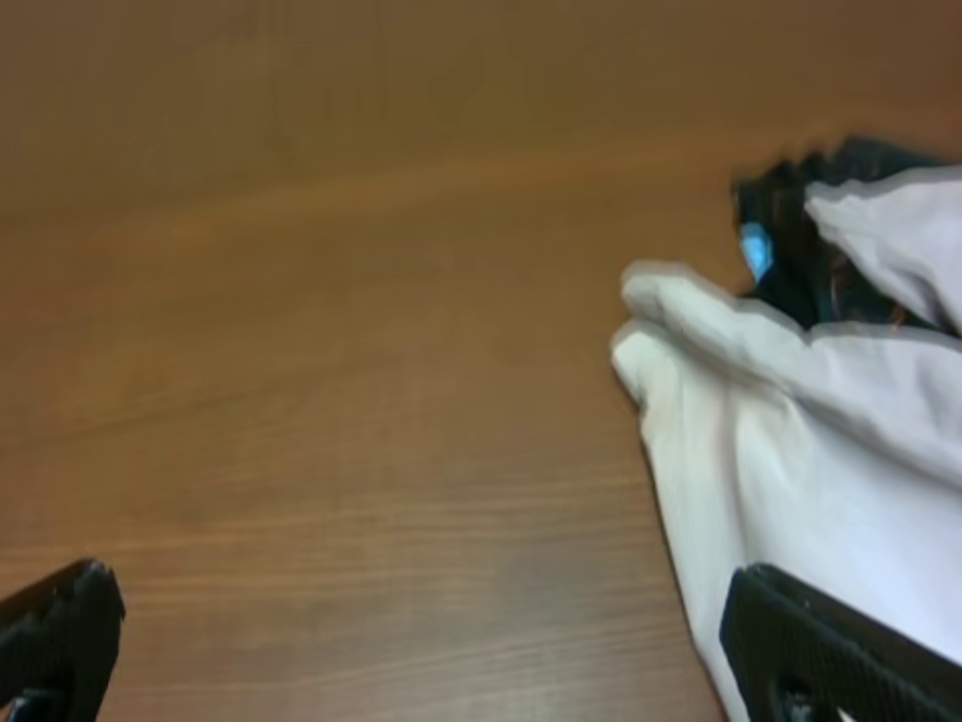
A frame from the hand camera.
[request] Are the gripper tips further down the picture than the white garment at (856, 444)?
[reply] Yes.
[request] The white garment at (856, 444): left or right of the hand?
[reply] Right.
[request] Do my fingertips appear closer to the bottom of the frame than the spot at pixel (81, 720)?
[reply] No.
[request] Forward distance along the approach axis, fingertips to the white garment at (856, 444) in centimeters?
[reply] ~20.5 cm.
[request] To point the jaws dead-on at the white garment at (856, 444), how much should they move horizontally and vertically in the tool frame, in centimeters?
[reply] Right 21.6 cm, down 10.1 cm.
